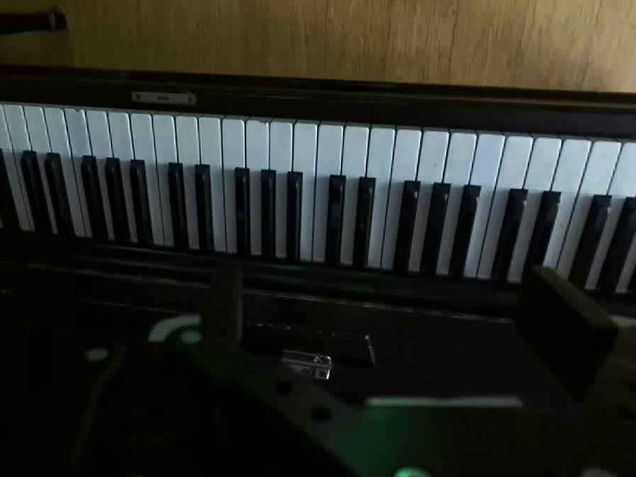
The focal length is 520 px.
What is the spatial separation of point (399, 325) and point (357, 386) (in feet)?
0.262

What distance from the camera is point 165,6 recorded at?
3.931 feet

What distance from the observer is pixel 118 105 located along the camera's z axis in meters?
0.500

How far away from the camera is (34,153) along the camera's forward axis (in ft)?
1.714

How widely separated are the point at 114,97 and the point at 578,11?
1.032m

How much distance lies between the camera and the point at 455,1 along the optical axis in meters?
1.141

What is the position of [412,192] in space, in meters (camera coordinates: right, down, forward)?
(0.088, -0.043, 0.493)

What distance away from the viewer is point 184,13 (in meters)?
1.200

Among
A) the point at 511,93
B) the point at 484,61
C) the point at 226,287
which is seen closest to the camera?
the point at 226,287

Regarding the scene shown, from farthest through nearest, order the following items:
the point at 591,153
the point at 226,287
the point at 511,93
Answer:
the point at 511,93
the point at 591,153
the point at 226,287

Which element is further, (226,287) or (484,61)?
(484,61)

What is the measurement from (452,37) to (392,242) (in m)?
0.822

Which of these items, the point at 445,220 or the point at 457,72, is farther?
the point at 457,72

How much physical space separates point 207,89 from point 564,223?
0.357m

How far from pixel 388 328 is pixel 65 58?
1.194 metres

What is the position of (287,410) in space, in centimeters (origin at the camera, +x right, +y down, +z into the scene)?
(-0.5, 2.8, 8.6)

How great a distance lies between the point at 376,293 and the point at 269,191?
5.74 inches

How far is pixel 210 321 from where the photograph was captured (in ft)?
0.410

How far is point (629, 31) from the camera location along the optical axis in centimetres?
113.6

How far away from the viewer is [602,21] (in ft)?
3.719

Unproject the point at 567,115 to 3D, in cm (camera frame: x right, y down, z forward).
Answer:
(21.2, -10.6, 46.1)

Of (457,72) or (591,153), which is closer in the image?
(591,153)

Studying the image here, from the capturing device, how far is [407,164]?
488 millimetres
